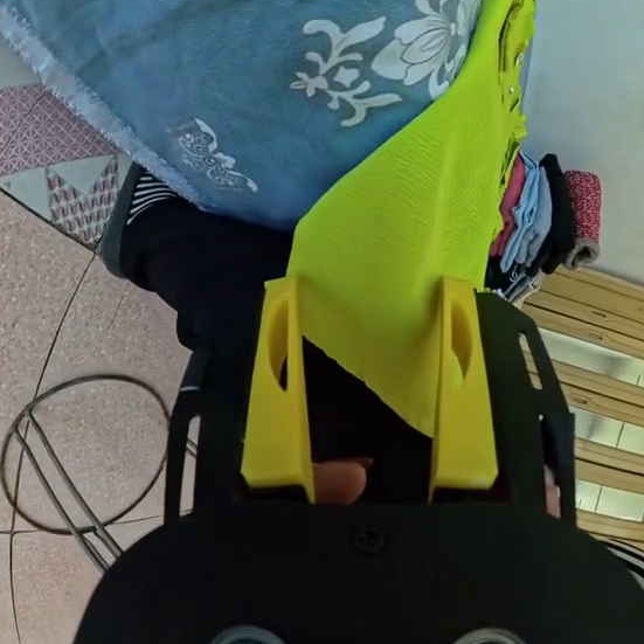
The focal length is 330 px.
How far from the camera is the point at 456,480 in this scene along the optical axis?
0.061 metres

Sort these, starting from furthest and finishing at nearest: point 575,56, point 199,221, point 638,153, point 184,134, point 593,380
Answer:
1. point 593,380
2. point 638,153
3. point 575,56
4. point 199,221
5. point 184,134

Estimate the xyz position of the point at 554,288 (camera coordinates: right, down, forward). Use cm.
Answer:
(151.7, -19.9, 179.6)

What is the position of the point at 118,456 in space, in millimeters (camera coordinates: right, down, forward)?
(-553, 364, 766)

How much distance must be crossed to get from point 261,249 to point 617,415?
2.289 m

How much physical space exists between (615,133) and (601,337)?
1287 millimetres

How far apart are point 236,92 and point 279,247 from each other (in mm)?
194

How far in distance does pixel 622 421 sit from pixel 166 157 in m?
2.455

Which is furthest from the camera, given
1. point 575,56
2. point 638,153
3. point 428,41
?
point 638,153

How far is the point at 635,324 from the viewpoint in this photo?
59.23 inches

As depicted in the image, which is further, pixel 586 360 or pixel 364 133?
pixel 586 360

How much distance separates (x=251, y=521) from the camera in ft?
0.179

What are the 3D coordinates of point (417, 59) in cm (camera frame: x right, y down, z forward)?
(4.1, -12.2, 11.7)

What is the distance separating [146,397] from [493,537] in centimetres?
91.3

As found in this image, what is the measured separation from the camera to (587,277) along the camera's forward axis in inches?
67.57

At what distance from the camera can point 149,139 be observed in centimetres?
27.6

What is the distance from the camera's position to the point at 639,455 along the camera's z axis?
4.398 feet

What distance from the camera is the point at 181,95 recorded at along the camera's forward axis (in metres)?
0.178

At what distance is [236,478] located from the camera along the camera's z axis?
0.222 ft

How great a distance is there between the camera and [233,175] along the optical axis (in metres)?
0.265

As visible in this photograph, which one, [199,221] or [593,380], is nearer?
[199,221]

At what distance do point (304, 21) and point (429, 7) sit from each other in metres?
0.055

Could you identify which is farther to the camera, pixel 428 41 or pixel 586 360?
pixel 586 360
